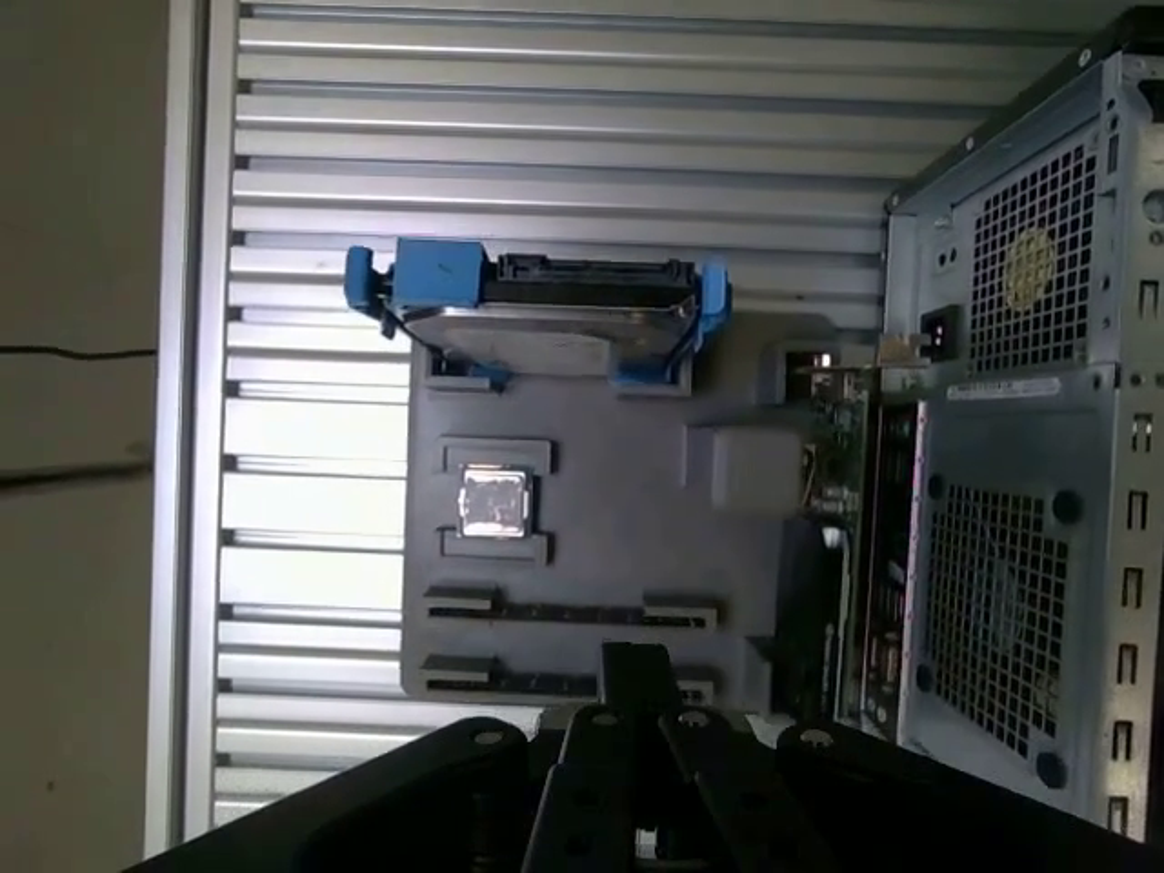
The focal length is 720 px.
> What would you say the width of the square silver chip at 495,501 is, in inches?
1.4
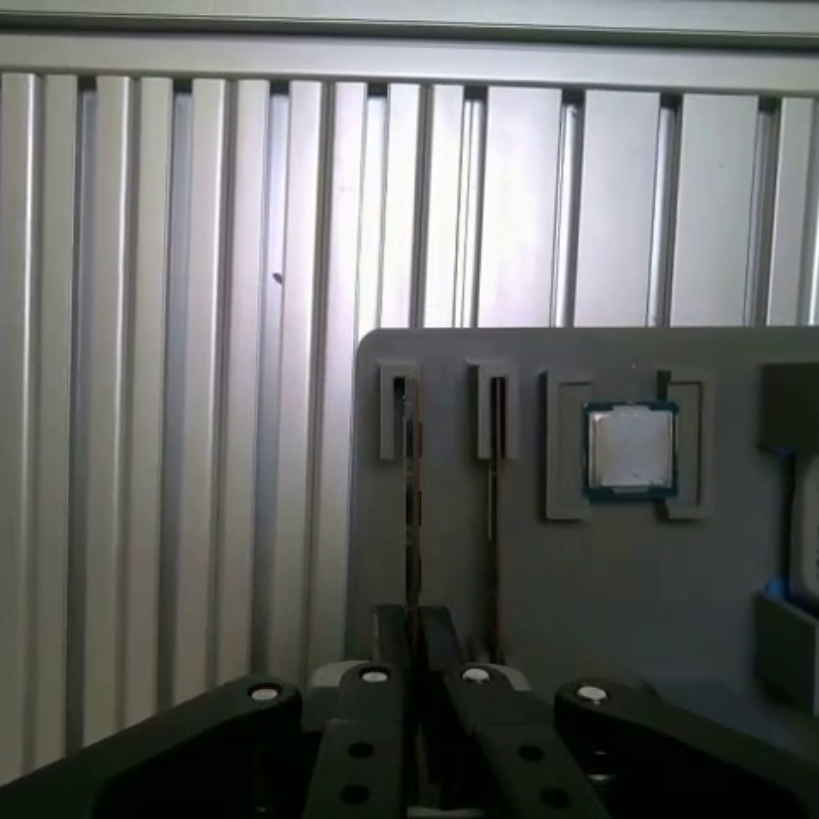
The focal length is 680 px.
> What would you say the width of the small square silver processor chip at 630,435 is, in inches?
1.3
